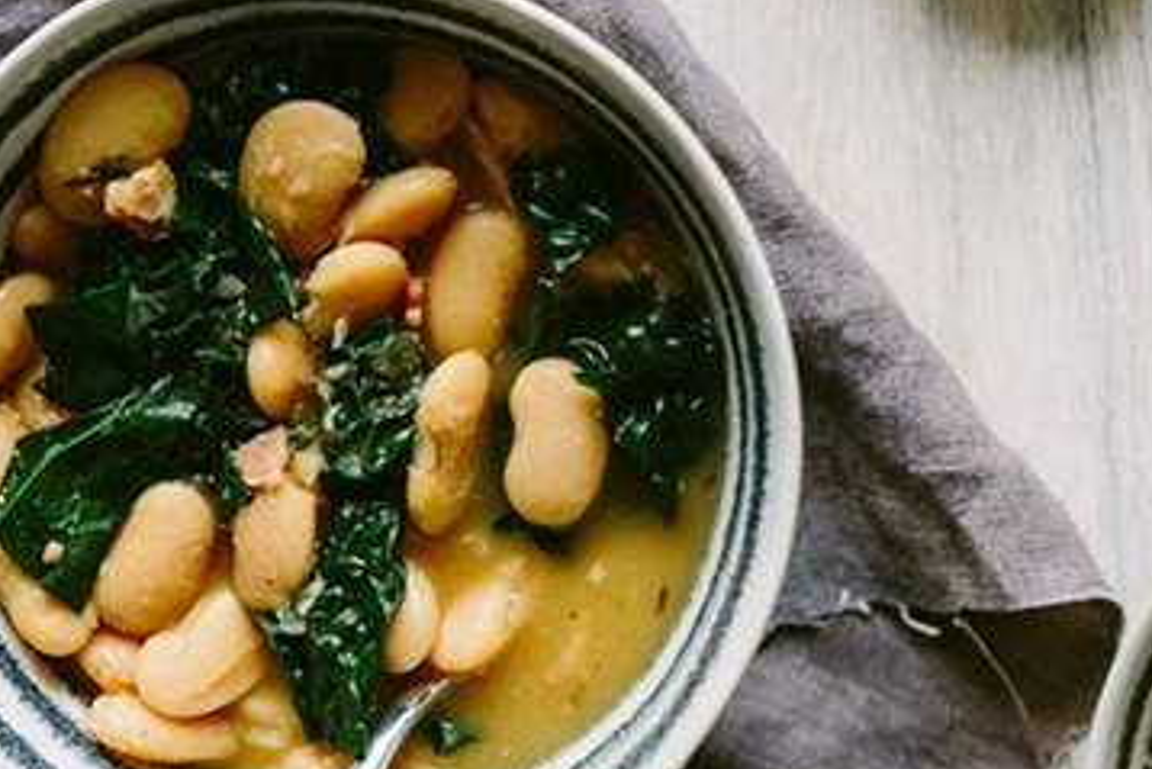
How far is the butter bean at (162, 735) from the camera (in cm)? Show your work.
Endpoints: (85, 710), (237, 752)
True span ≈ 2.5 cm
Span in the image = √((237 - 85)² + (752 - 710)²) = 158 px
Focal length ≈ 4320 px
Depth = focal length · true span / span in the image = 4320 · 2.5 / 158 = 68.4 cm
